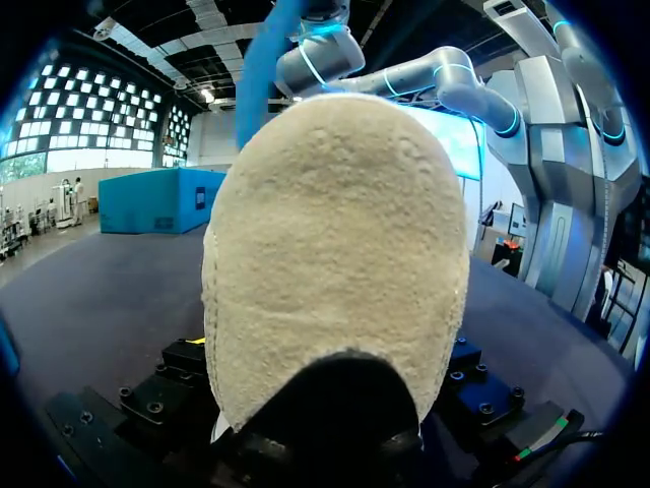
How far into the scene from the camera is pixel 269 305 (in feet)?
0.145

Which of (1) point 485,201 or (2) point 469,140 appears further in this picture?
(1) point 485,201

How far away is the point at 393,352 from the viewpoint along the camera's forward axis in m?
0.042

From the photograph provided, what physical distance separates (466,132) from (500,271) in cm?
203.6

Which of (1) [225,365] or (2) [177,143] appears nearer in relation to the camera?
(1) [225,365]

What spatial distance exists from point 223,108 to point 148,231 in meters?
6.752

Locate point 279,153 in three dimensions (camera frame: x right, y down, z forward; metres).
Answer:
(-0.010, -0.022, 0.045)

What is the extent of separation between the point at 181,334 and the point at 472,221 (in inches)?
143.41

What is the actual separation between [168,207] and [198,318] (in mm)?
330

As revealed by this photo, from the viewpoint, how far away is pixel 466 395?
4.5 centimetres

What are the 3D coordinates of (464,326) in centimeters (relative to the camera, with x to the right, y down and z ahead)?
(13.2, 7.3, 16.0)

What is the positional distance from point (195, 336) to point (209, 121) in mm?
6998

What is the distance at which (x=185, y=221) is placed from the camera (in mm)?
390

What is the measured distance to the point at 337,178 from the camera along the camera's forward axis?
0.045 meters

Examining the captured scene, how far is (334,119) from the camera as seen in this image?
4.4 centimetres

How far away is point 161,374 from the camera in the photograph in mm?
50

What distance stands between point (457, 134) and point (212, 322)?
2359 millimetres

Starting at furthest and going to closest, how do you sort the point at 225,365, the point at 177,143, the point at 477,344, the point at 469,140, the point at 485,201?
the point at 177,143 → the point at 485,201 → the point at 469,140 → the point at 477,344 → the point at 225,365

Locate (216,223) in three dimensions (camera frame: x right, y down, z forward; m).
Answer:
(-0.027, -0.007, 0.050)

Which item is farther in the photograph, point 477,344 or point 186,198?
point 186,198

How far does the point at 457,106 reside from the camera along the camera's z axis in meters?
0.372

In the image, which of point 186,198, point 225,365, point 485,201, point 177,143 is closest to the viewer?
point 225,365

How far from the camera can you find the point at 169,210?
354 millimetres
